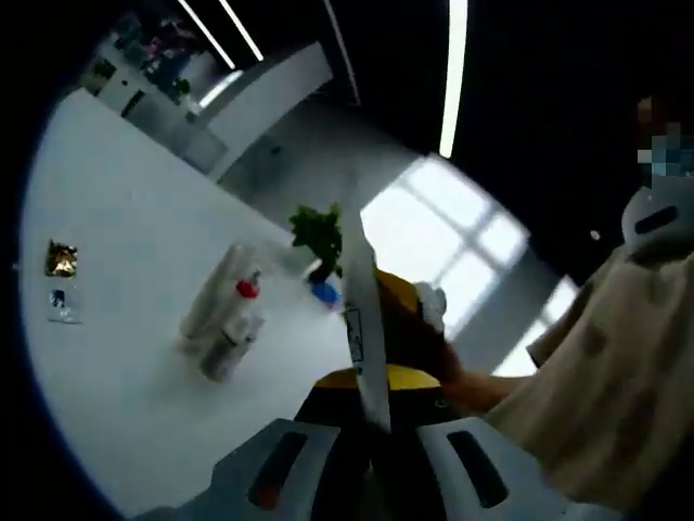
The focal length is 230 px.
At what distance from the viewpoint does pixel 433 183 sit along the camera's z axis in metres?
2.54

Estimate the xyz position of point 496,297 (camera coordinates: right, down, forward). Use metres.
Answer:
(1.387, 0.336, 2.227)

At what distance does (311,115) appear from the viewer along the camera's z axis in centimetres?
286.5

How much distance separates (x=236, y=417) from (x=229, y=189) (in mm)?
3379

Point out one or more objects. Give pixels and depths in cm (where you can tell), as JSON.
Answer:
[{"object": "white squeeze tube", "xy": [217, 288], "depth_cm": 22.2}, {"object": "red cap", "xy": [247, 290], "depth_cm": 28.0}, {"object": "white tabletop", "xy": [130, 250]}, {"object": "blue pot", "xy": [324, 293], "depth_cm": 101.5}, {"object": "thin white flat strip", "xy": [361, 315]}, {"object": "beige sleeve", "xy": [607, 369]}]

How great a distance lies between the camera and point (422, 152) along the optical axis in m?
2.64

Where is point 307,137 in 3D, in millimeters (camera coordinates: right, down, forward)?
(-865, -1822, 2786)

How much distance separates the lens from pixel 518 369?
203.6 centimetres

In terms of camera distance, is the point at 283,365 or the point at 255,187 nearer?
the point at 283,365

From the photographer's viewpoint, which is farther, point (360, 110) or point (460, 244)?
point (360, 110)

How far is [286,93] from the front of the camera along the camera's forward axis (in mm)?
2035

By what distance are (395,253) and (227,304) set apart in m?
2.24

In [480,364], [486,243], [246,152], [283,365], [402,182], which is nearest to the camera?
[283,365]

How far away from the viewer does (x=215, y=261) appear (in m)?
0.49

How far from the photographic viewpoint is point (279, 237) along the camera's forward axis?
1.33 meters

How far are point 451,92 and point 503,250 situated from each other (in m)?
1.77

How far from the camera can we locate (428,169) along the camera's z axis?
258.6cm

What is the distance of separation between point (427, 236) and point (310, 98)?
2953mm
